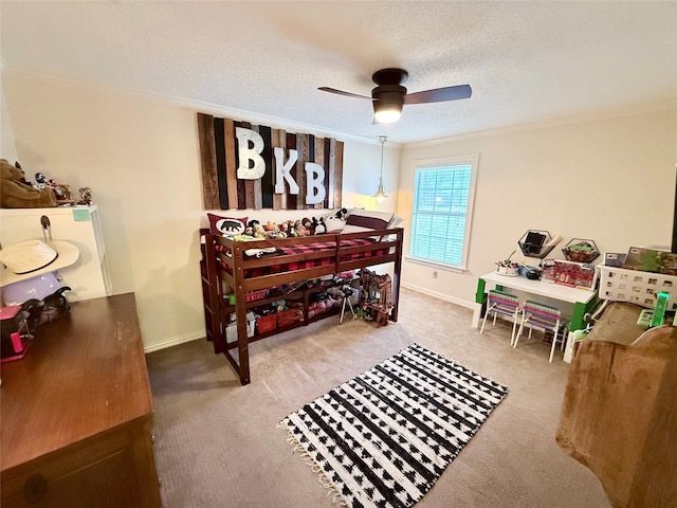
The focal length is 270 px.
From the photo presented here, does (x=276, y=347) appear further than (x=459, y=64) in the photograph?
Yes

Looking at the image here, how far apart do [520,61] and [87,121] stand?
9.95 ft

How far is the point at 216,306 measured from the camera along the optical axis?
2.45m

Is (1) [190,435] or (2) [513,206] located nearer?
(1) [190,435]

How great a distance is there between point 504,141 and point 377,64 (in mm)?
2312

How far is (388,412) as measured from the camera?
6.20ft

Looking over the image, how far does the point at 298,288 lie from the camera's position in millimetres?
2951

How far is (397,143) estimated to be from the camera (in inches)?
165

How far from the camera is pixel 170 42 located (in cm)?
147

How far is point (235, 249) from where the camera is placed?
77.3 inches

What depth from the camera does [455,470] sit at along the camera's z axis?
151 centimetres

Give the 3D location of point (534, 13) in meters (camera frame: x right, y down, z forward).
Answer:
(0.88, -1.08, 1.20)

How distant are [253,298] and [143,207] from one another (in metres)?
1.23

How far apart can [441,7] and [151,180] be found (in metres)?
2.42

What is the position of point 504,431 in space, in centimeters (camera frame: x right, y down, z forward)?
(109, 117, 177)

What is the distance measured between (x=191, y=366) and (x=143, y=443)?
66.9 inches

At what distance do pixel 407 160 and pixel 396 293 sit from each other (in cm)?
226

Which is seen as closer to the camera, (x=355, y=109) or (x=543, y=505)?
(x=543, y=505)

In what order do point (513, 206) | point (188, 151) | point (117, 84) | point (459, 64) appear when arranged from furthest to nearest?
point (513, 206) > point (188, 151) > point (117, 84) > point (459, 64)

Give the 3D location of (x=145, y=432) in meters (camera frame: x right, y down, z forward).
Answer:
(-0.60, 0.55, 0.83)

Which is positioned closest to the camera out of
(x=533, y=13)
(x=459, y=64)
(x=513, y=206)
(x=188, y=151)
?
(x=533, y=13)

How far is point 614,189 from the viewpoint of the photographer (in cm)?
255

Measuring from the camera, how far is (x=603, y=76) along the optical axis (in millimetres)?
1802
